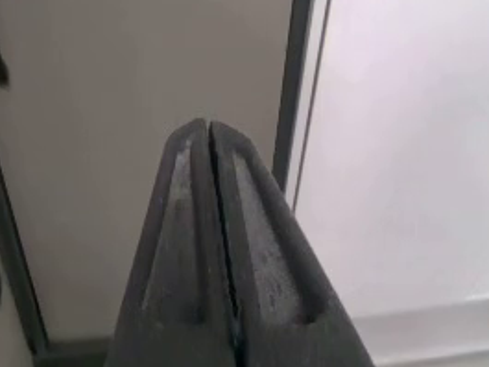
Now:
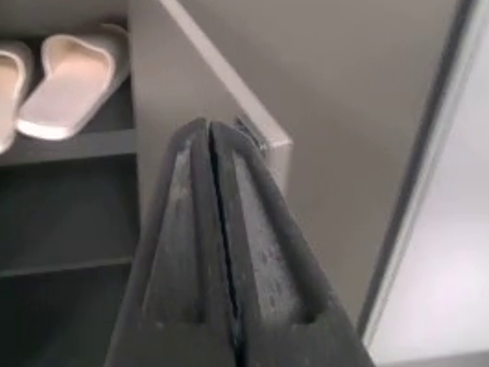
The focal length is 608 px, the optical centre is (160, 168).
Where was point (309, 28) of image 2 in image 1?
out of view
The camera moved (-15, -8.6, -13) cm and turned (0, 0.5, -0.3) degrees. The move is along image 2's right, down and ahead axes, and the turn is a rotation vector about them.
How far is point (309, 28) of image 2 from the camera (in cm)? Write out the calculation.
Same point in image 1: out of view, so can't triangulate
Depth by eye ≈ 44.5 cm
